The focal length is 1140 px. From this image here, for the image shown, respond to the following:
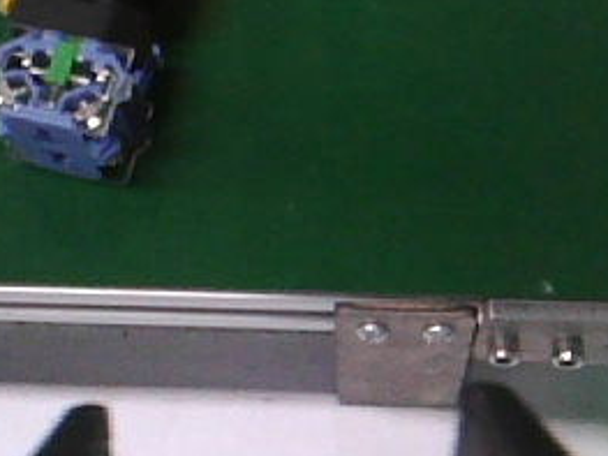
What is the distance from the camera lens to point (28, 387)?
333 mm

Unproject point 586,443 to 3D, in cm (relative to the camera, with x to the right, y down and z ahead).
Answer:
(7.8, 6.0, 32.4)

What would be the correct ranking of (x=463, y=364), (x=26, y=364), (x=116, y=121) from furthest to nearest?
(x=26, y=364) > (x=463, y=364) > (x=116, y=121)

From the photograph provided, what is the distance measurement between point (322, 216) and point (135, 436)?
0.313 ft

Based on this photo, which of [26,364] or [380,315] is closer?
[380,315]

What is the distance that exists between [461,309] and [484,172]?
36mm

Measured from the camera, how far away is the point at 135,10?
0.274 metres

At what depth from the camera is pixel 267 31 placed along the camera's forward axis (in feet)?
0.983

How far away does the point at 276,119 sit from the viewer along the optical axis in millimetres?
288

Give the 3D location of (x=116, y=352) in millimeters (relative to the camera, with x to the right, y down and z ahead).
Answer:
(-51, 34, 308)

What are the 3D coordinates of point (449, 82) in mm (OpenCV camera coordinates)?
(38, -38, 293)

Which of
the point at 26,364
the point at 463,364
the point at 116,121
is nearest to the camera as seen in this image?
the point at 116,121

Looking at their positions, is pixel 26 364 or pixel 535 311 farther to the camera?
pixel 26 364

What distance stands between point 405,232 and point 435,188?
14 millimetres

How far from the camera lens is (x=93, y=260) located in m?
0.273

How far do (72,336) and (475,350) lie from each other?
0.101 metres

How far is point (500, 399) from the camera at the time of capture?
0.356 feet

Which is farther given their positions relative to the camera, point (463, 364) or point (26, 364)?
point (26, 364)

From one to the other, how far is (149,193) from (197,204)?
1.3 cm

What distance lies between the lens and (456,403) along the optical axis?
1.065ft

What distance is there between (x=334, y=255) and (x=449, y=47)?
2.63 inches

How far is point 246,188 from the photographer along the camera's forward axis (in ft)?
0.919

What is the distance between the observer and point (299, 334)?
0.279m
